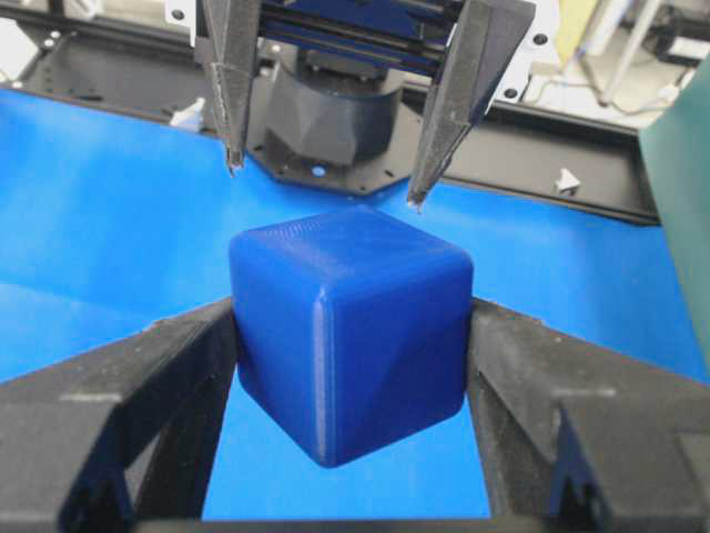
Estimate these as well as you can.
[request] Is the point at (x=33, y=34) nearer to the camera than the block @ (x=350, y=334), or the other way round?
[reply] The block @ (x=350, y=334).
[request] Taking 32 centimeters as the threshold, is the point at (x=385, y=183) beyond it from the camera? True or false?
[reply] True.
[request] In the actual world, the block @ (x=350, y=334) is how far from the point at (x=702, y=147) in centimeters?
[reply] 70.4 centimeters.
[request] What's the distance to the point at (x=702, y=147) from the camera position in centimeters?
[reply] 71.3 centimeters.
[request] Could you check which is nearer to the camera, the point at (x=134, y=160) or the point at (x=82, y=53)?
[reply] The point at (x=134, y=160).
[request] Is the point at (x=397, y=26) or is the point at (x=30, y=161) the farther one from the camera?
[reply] The point at (x=30, y=161).
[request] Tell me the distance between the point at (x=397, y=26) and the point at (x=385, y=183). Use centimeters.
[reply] 37.6 centimeters.
